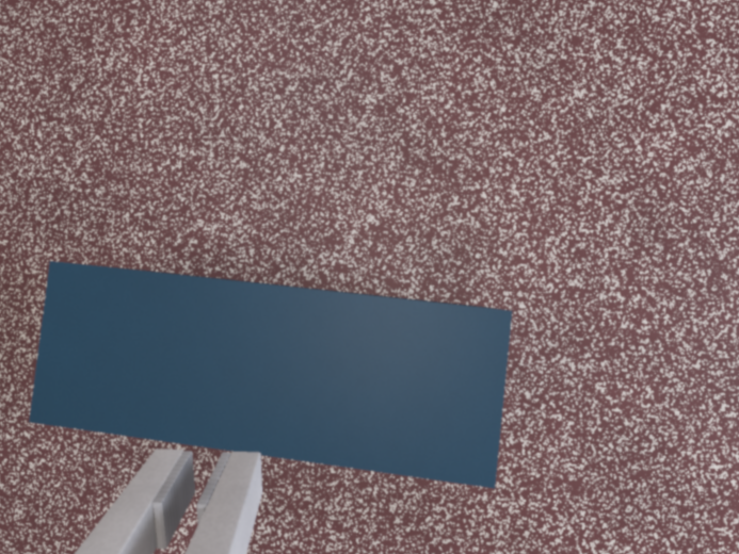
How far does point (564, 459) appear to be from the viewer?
0.680 feet

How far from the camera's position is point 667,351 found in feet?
0.672

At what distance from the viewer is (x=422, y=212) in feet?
0.711

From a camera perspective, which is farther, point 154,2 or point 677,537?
point 154,2

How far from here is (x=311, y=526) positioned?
8.52 inches

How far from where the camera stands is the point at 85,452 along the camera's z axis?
22.8 cm

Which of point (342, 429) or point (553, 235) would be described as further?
point (553, 235)

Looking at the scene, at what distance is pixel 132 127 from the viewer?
0.760 ft

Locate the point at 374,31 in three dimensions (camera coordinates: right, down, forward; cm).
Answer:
(0.2, -10.3, 22.2)

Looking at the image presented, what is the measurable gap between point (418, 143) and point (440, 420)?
4.56 inches

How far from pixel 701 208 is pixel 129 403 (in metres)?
0.217

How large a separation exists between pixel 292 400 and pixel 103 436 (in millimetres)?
118

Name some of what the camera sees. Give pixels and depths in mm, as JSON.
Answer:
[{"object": "block", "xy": [275, 371], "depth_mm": 159}]

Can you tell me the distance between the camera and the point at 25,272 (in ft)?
0.768

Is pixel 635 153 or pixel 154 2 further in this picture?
pixel 154 2

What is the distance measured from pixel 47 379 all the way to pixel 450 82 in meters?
0.182

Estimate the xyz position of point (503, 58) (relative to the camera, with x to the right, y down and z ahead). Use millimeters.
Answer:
(55, -89, 216)

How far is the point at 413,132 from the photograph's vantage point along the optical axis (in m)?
0.218
